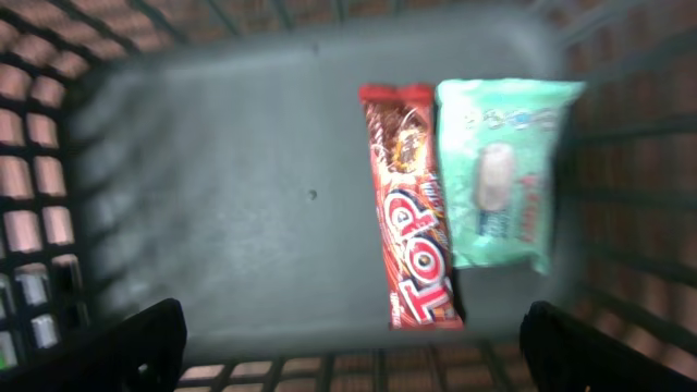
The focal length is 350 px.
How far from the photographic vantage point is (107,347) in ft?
0.219

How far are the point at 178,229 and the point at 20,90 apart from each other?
0.425 ft

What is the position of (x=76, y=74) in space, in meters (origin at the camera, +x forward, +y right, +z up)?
(0.248, -0.195, 0.087)

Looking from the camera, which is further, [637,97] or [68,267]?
[68,267]

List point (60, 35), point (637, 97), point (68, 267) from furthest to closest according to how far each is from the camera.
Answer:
point (68, 267), point (60, 35), point (637, 97)

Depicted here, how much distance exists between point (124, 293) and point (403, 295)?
8.43 inches

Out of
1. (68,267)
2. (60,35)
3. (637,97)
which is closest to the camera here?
(637,97)

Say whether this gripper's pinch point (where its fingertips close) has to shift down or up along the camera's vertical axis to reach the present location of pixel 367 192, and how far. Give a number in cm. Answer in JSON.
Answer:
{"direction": "up", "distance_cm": 3.7}

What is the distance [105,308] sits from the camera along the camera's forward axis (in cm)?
27.1

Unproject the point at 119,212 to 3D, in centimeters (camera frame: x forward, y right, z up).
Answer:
(26.8, -17.7, -1.2)

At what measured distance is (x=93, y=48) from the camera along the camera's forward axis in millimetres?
232

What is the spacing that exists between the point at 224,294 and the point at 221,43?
0.601 ft

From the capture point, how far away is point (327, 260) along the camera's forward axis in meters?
0.260

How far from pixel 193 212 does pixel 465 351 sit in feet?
0.720

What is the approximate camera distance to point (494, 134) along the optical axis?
233mm

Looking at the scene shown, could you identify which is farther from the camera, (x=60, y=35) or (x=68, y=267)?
(x=68, y=267)

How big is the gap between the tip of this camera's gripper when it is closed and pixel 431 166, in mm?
159

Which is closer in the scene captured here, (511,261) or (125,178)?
(511,261)

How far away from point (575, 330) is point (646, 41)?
17.5 cm

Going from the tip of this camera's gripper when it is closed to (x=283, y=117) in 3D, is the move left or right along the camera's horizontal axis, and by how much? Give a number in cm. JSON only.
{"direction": "left", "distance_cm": 4.7}

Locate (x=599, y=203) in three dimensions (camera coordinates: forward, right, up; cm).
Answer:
(21.9, 15.5, -0.4)

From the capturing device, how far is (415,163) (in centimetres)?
23.5

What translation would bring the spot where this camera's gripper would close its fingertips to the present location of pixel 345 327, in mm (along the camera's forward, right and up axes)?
(166, -3, -63)

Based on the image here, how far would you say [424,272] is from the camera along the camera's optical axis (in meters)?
0.236

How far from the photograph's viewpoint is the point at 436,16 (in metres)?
0.241

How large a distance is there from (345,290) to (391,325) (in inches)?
1.62

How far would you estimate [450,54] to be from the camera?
24.5 centimetres
